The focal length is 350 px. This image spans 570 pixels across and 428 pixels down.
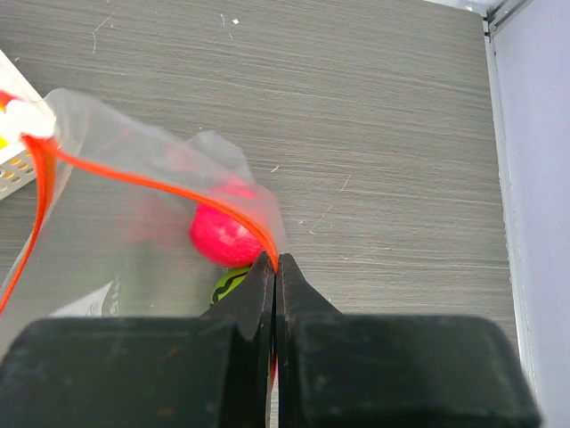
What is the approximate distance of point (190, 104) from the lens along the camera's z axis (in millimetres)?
424

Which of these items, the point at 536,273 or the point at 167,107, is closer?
the point at 167,107

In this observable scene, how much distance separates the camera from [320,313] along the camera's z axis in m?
0.08

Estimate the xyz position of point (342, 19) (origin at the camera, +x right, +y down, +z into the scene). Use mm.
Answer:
(90, -288, 504)

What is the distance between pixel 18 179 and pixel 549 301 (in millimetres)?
659

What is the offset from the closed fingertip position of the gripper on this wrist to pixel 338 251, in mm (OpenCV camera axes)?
(73, 23, 275)

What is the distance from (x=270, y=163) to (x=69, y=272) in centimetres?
25.0

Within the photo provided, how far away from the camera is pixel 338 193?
1.448 ft

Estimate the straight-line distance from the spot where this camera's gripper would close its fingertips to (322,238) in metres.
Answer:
0.28

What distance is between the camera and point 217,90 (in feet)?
1.43

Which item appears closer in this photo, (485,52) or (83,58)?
(83,58)

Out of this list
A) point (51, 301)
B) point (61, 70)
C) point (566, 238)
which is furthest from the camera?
point (566, 238)

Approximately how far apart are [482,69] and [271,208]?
41.4 centimetres

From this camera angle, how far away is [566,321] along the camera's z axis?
453mm

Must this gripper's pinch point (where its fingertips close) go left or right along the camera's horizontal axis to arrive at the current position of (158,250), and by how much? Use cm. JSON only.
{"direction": "left", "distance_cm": 13.0}

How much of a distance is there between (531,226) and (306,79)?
1.264 ft

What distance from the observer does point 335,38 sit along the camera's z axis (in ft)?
1.62

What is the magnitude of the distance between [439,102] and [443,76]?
1.86 inches

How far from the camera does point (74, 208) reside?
1.215 ft

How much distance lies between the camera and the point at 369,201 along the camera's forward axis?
44.8 cm

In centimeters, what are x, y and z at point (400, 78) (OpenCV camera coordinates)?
(17.3, -20.1, 50.2)

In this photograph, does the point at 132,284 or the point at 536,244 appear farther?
the point at 536,244

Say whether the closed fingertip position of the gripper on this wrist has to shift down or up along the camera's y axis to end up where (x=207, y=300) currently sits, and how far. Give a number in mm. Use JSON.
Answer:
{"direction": "down", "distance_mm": 71}

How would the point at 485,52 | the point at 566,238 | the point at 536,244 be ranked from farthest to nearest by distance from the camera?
the point at 485,52
the point at 536,244
the point at 566,238

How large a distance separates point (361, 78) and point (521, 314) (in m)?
0.39

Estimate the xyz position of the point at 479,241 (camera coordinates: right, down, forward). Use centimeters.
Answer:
(27.1, 3.1, 47.1)

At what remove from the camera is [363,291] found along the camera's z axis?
0.42m
